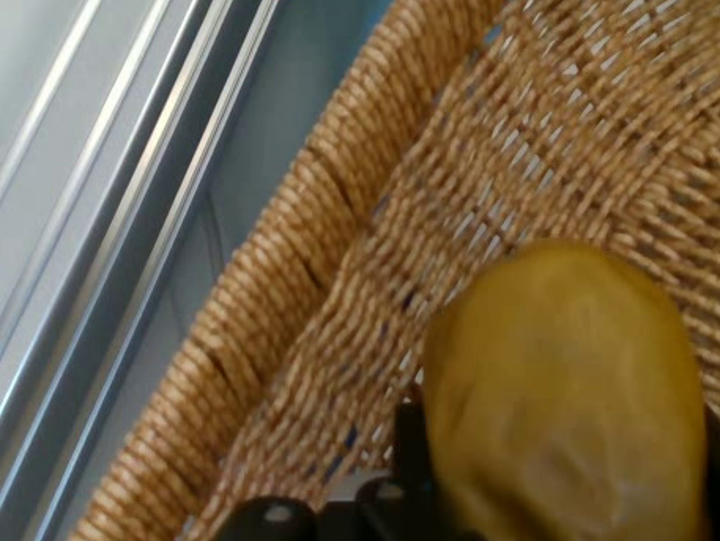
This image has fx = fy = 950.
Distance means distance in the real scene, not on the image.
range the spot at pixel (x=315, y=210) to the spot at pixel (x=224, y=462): 5.3 centimetres
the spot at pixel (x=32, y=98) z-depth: 37.0 centimetres
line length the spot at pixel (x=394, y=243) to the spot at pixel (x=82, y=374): 17.4 centimetres
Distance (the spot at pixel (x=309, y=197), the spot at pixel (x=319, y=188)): 0.3 centimetres
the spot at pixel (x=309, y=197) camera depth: 18.6 centimetres
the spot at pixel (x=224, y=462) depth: 19.0 centimetres
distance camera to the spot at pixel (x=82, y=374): 33.8 centimetres
